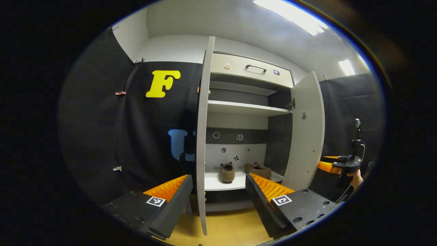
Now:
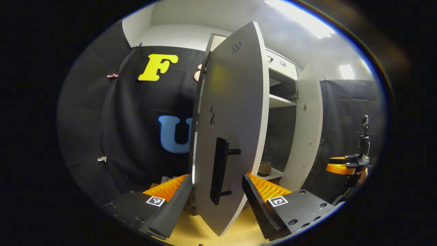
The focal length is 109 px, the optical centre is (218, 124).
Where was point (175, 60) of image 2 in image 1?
[178, 76]
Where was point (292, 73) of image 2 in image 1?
[287, 81]
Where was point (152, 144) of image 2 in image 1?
[164, 155]
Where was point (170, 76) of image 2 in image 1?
[175, 92]
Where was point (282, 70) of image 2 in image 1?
[276, 79]
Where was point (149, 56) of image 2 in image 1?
[153, 72]
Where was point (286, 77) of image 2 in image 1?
[281, 86]
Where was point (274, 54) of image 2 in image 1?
[267, 64]
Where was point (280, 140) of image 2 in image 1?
[280, 147]
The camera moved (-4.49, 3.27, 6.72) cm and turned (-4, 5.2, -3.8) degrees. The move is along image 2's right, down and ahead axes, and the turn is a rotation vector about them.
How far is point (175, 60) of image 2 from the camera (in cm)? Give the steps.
In image 1: (178, 76)
Lens distortion: too large to triangulate
Estimated depth ~ 76.4 cm
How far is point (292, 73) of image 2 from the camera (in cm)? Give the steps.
In image 1: (287, 81)
Lens distortion: too large to triangulate
Estimated depth ~ 45.5 cm
